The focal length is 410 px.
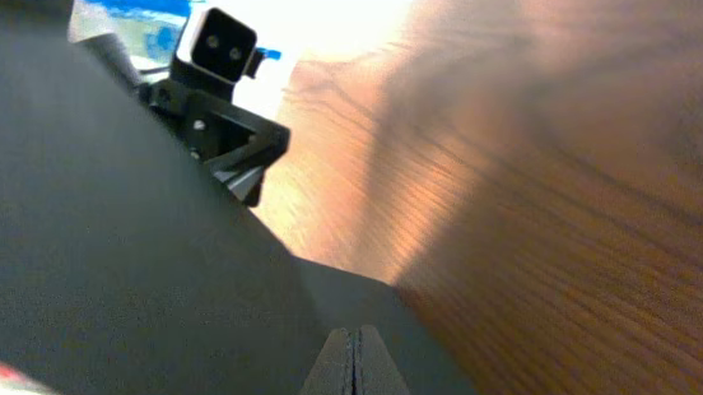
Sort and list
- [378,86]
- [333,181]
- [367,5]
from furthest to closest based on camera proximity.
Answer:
1. [367,5]
2. [333,181]
3. [378,86]

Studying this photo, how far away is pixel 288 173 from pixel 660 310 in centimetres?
54.9

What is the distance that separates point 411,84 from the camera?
1.263 ft

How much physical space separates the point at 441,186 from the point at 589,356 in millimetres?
150

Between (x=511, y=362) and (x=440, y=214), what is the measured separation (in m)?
0.112

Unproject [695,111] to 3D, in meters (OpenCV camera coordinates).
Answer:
(0.138, -0.034, 0.166)

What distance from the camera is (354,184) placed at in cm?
42.9

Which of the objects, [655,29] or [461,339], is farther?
[461,339]

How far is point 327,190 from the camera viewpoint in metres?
0.489

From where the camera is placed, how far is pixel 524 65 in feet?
0.858

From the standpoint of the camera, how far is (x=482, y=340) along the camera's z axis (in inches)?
8.78

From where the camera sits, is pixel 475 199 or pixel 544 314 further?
pixel 475 199

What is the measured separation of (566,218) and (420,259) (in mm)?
111

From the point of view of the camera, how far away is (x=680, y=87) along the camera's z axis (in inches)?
6.86

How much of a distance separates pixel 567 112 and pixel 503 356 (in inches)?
5.20

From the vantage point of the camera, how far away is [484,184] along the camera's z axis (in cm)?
26.0

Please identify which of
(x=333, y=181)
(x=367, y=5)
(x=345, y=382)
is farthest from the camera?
(x=367, y=5)

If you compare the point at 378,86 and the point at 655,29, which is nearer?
the point at 655,29

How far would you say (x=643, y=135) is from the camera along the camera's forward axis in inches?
7.15

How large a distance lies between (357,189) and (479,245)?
18.8 centimetres

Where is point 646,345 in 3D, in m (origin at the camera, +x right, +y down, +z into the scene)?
(0.112, 0.056, 0.155)

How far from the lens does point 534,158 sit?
0.232 meters

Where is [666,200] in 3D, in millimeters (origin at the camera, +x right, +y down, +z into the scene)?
(126, 1, 165)
